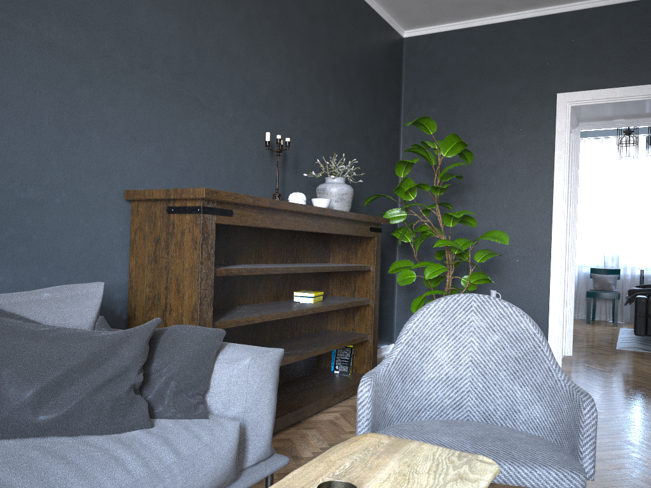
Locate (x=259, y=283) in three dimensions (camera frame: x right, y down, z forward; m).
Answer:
(-0.39, 0.18, 3.29)

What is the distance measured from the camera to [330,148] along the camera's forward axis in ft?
13.4

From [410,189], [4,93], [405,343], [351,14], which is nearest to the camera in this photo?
[405,343]

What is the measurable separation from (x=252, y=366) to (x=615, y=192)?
8.17 meters

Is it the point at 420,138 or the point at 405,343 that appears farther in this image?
the point at 420,138

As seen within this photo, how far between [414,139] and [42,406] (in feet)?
14.2

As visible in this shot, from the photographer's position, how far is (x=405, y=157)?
526cm

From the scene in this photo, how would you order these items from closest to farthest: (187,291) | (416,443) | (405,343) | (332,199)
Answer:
(416,443) → (405,343) → (187,291) → (332,199)

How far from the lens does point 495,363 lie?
5.94ft

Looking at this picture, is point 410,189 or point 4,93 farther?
point 410,189

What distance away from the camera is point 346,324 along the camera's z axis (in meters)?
3.97

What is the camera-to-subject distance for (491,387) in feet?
5.93

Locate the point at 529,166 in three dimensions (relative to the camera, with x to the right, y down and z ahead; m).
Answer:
(1.71, -0.72, 4.73)

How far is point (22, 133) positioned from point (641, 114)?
4.95 m

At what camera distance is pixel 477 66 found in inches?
195

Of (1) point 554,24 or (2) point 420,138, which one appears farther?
(2) point 420,138

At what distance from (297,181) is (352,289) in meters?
0.85

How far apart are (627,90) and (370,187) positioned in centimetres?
211

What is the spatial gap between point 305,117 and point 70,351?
2591 mm

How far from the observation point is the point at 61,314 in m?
1.81

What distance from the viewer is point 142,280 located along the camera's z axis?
2431 mm

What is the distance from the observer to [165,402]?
1.70 meters

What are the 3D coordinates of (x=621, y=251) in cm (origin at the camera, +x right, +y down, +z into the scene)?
(442, -3, 842)
